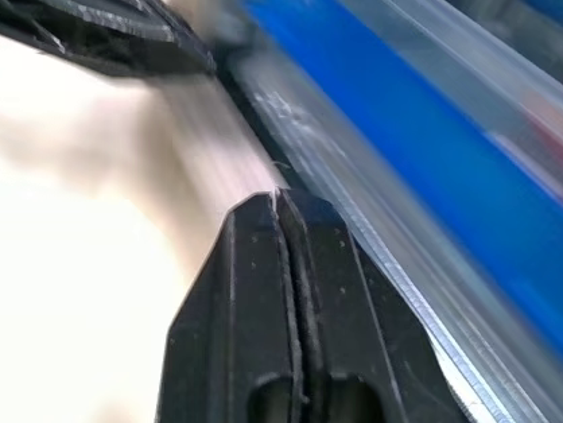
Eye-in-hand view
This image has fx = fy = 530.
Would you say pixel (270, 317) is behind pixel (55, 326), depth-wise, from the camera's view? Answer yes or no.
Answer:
No
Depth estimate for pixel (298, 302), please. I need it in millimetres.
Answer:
Approx. 67 mm
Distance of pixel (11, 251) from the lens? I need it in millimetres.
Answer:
Approx. 181 mm
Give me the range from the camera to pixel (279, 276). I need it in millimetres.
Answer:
Approx. 68 mm
